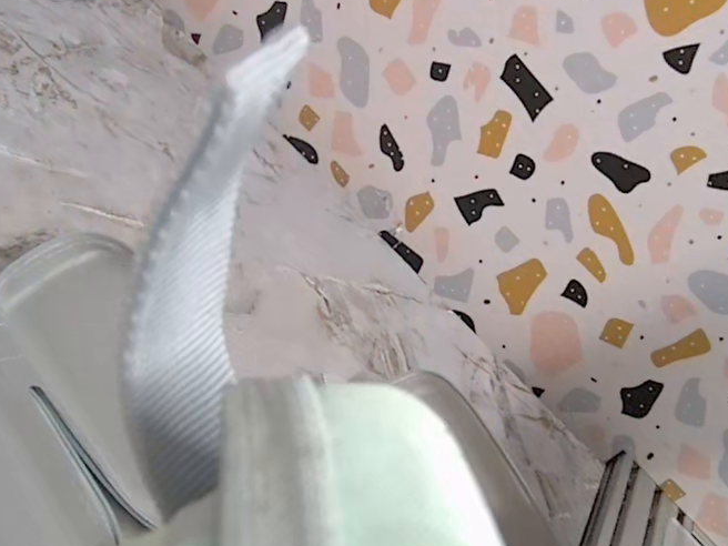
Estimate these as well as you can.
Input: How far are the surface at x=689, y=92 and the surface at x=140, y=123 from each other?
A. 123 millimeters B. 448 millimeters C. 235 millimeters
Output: B. 448 millimeters
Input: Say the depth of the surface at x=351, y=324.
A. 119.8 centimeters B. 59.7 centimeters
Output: B. 59.7 centimeters
